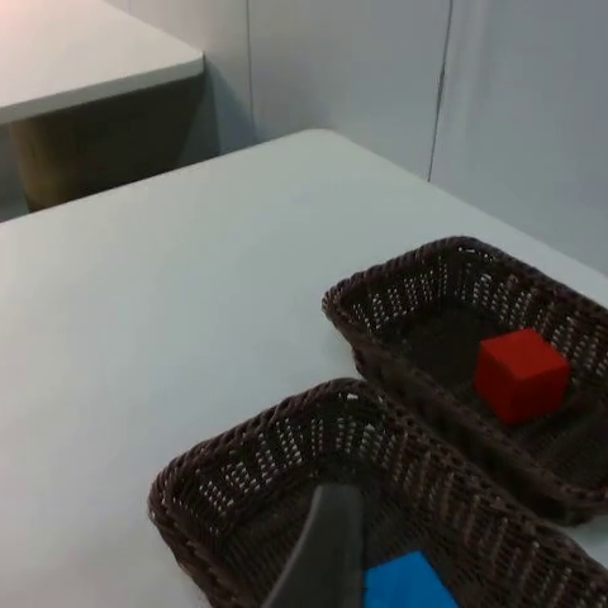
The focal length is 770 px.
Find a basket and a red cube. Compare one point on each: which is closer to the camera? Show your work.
Basket: at (416, 316), depth ~ 71.6 cm
Red cube: at (522, 374), depth ~ 58.1 cm
Depths: 58.1 < 71.6
Closer: red cube
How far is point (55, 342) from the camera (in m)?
0.709
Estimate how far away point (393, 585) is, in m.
0.445
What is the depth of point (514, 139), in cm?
84.0
